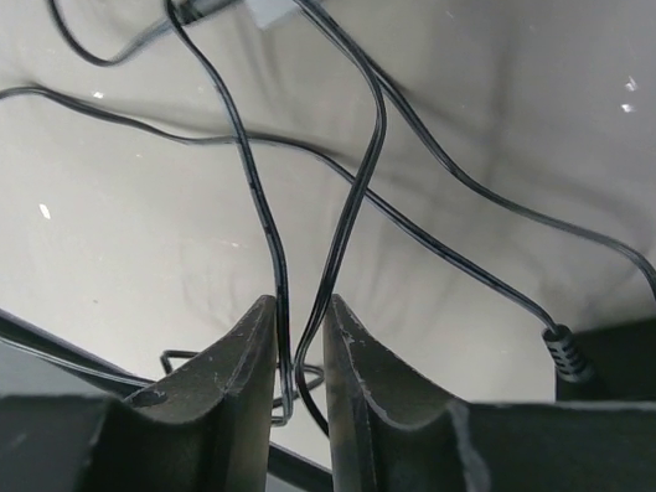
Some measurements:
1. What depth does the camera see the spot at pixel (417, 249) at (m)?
~0.163 m.
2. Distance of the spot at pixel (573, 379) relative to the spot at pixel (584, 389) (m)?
~0.004 m.
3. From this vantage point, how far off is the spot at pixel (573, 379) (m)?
~0.144 m.
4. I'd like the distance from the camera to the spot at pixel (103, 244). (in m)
~0.233 m.
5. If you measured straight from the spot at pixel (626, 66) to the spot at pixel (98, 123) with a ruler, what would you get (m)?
~0.175 m.
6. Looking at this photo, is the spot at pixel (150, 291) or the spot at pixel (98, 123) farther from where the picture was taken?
The spot at pixel (150, 291).
